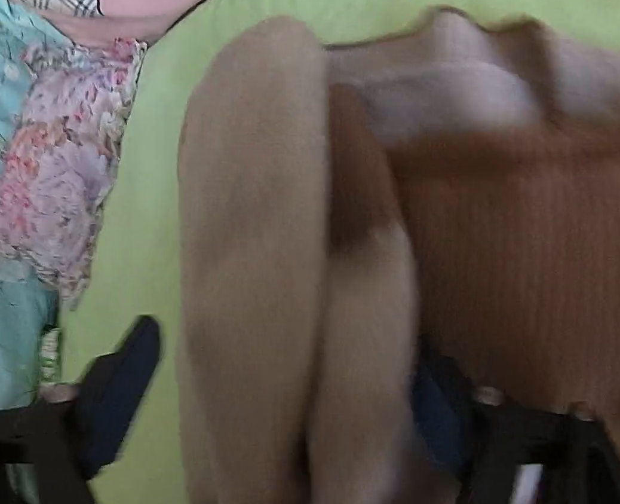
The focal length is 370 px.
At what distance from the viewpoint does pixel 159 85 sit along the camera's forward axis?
365 millimetres

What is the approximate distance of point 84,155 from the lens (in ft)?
1.539

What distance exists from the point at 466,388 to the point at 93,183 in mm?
568

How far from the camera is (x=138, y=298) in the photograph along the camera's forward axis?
1.093 feet

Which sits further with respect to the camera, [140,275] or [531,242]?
[140,275]

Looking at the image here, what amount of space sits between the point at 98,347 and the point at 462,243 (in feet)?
1.506

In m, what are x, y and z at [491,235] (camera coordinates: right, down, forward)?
(0.056, -0.004, 0.104)

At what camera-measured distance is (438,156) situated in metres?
0.119

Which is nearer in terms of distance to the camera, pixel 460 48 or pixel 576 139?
pixel 576 139

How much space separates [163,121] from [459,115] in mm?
323

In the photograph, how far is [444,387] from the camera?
0.264 feet

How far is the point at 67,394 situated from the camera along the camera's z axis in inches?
2.65

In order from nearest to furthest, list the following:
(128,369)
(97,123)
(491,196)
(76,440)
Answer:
(76,440), (128,369), (491,196), (97,123)

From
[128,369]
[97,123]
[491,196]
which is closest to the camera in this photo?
[128,369]

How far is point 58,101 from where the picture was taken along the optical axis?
1.494 feet

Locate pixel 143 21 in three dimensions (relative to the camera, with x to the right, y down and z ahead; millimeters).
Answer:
(-207, -292, 365)

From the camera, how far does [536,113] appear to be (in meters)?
0.101

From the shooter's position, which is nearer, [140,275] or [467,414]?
[467,414]

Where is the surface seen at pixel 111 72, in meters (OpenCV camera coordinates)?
(-0.313, -0.284, 0.472)

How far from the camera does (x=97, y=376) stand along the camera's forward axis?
75 millimetres

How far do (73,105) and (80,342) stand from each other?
0.375 m

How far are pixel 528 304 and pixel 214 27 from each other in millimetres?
340
